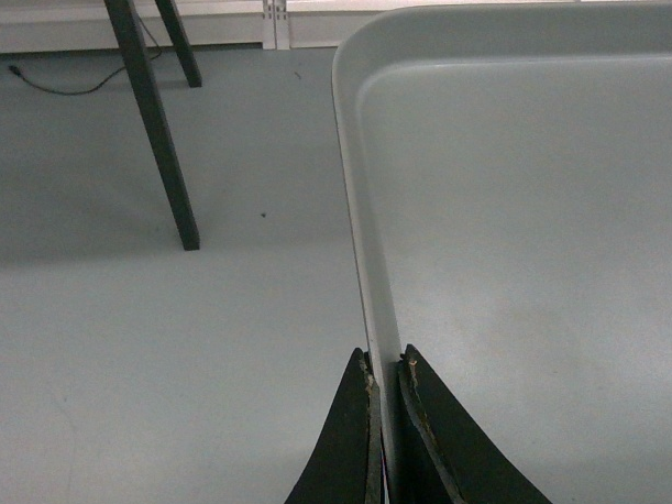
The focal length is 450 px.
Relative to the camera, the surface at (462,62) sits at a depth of 15.9 centimeters.
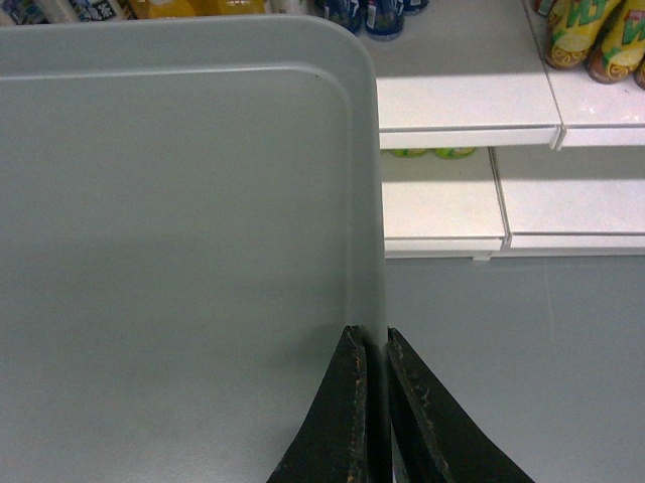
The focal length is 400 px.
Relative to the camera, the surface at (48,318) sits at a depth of 11.6 centimeters.
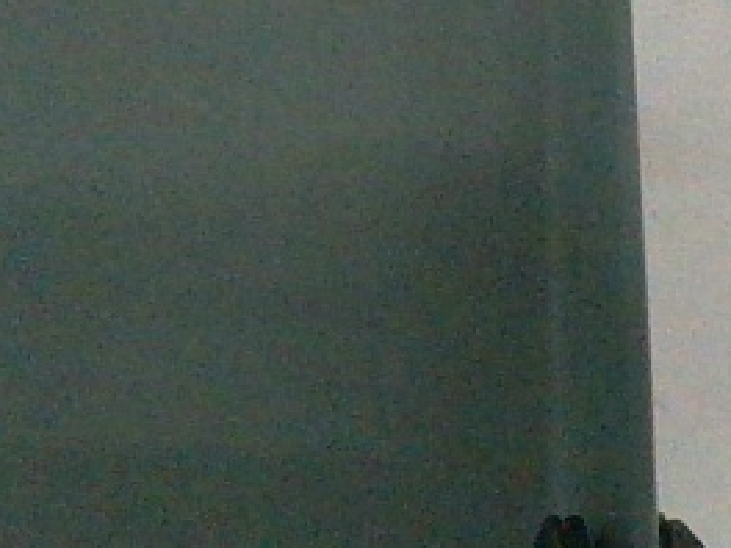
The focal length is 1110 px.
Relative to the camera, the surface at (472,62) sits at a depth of 13.7 centimeters.
